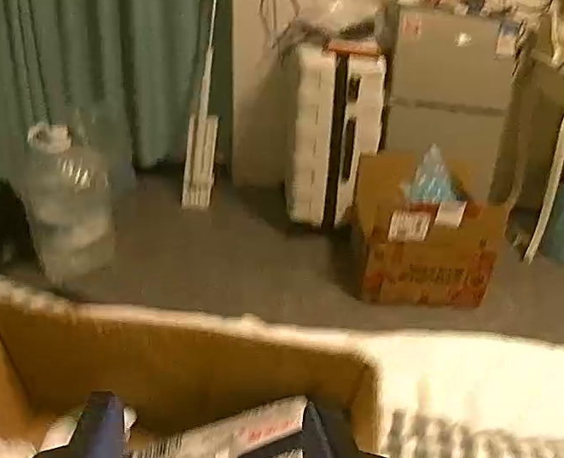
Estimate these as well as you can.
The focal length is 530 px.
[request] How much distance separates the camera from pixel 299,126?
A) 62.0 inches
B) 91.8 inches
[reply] A) 62.0 inches
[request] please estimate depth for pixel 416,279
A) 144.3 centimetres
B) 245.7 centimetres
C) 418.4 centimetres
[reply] A) 144.3 centimetres
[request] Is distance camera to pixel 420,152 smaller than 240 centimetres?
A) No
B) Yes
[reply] B) Yes
